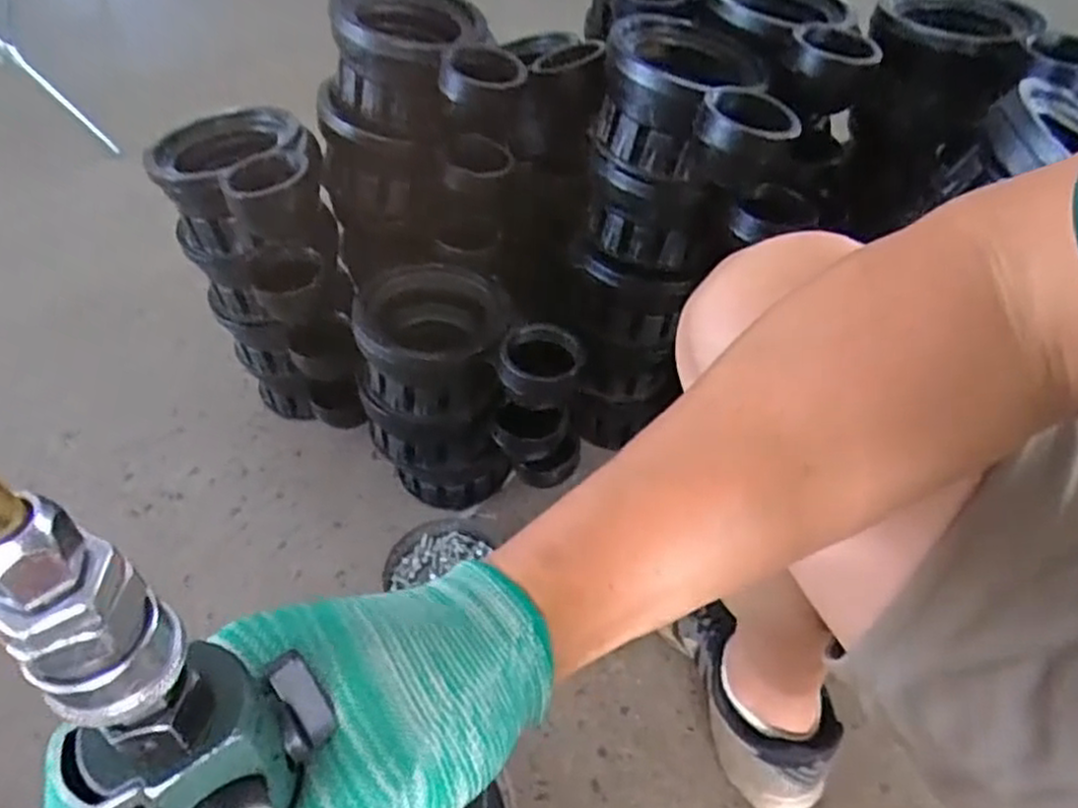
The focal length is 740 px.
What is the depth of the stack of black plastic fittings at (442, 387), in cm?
78.2
